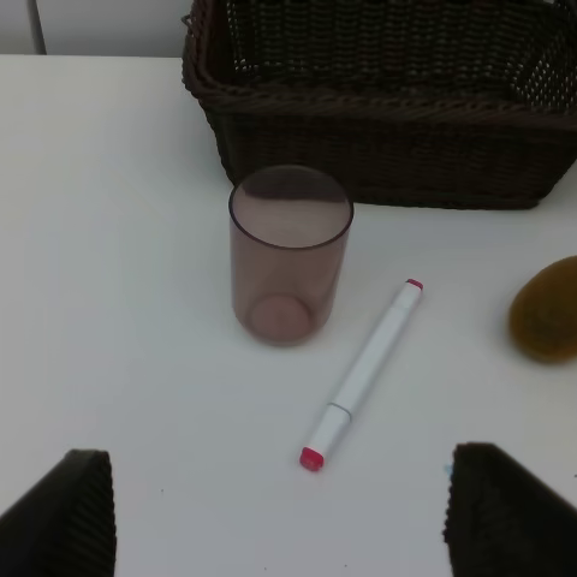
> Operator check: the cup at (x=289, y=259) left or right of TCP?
To reach the cup at (x=289, y=259), the hand has to go right.
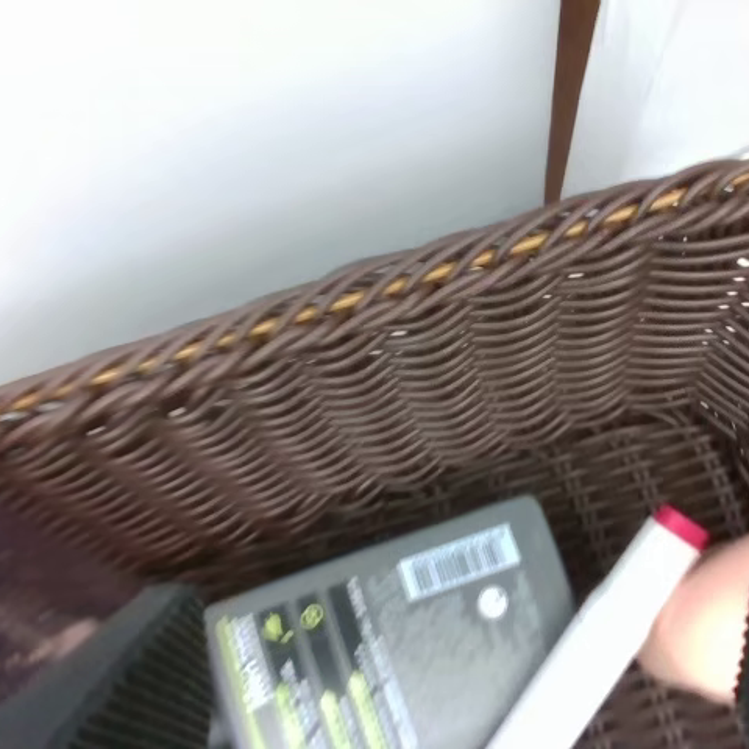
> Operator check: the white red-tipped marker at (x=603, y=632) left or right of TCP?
To reach the white red-tipped marker at (x=603, y=632), the hand has to go right.
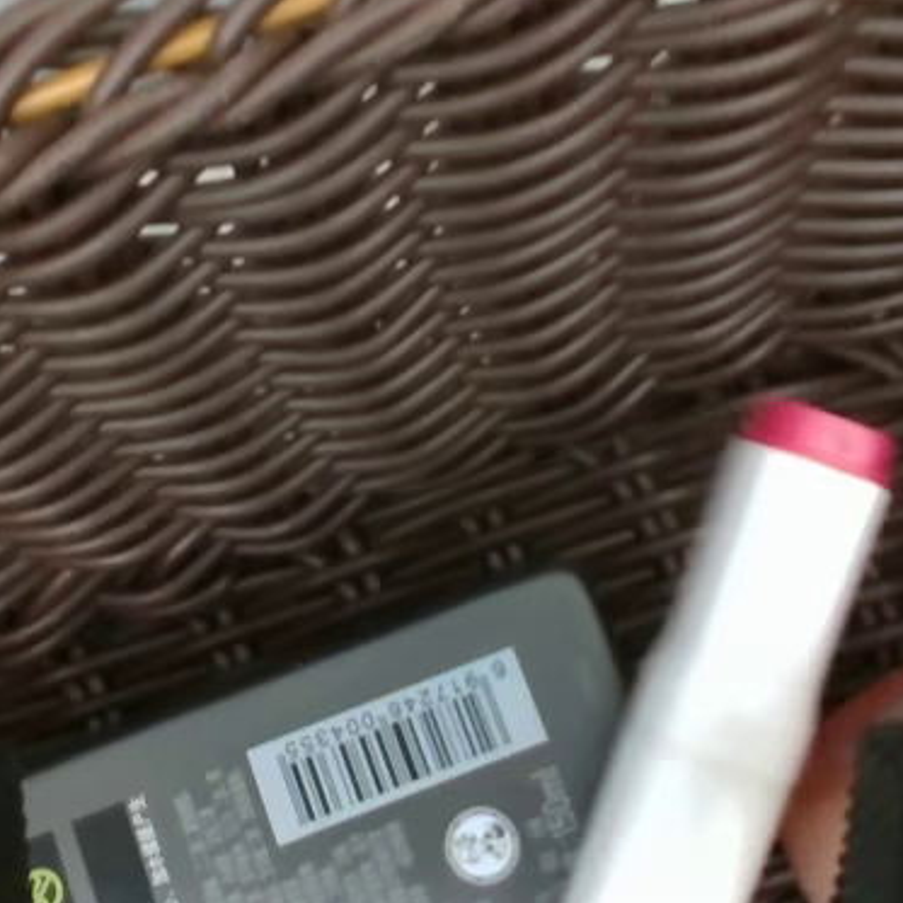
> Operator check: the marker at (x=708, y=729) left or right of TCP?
To reach the marker at (x=708, y=729), the hand has to go right.
